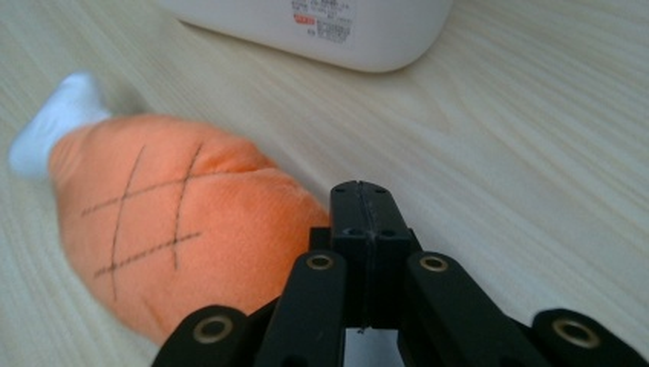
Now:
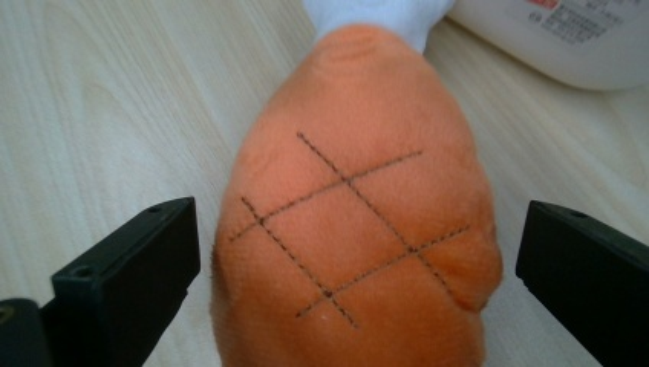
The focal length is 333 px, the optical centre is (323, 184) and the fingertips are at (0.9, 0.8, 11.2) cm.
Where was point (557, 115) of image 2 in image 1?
[374, 95]
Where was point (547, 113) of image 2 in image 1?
[366, 97]
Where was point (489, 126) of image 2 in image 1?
[323, 116]
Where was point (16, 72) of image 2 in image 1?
out of view
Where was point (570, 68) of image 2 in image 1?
[356, 59]
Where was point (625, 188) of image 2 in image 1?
[434, 135]
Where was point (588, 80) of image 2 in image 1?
[374, 64]
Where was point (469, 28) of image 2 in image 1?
[290, 52]
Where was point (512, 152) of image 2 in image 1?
[343, 130]
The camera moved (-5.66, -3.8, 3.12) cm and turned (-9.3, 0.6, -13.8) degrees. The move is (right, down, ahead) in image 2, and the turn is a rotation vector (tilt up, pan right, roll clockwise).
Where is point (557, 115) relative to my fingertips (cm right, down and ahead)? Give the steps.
Match in image 1: (374, 95)
Lens distortion: small
With the camera's turn undone = (374, 95) rotated by (9.3, -0.6, 13.8) degrees = (401, 50)
Disparity in x = 401 - 557 = -156 px
Pixels from centre = 401 - 323 = 78 px
Depth = (focal length * move right - pixels from centre * move ahead) / disparity = (333 * (-5.66) - 78 * 3.12) / (-156) = (-1884.78 - 243.36) / (-156) = -2128.14 / (-156) = 13.6 cm
Right of the camera ≈ 9.7 cm
Down from the camera ≈ -2.9 cm
Offset = (right, down, depth) - fingertips = (9.7, -2.9, 13.6) - (0.9, 0.8, 11.2) = (8.8, -3.7, 2.4) cm
Is that point where the fingertips would close? no
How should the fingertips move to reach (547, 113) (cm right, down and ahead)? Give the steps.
Match in image 1: (366, 97)
Lens distortion: small
With the camera's turn undone = (366, 97) rotated by (9.3, -0.6, 13.8) degrees = (392, 50)
Disparity in x = 392 - 547 = -155 px
Pixels from centre = 392 - 323 = 69 px
Depth = (focal length * move right - pixels from centre * move ahead) / disparity = (333 * (-5.66) - 69 * 3.12) / (-155) = (-1884.78 - 215.28) / (-155) = -2100.06 / (-155) = 13.5 cm
Right of the camera = (x - centre x) * depth / focal length = (547 - 323) * 13.5 / 333 = 9.1 cm
Down from the camera = (y - centre y) * depth / focal length = (113 - 184) * 13.5 / 333 = -2.9 cm
Offset = (right, down, depth) - fingertips = (9.1, -2.9, 13.5) - (0.9, 0.8, 11.2) = (8.2, -3.7, 2.3) cm
Is that point where the fingertips would close? no
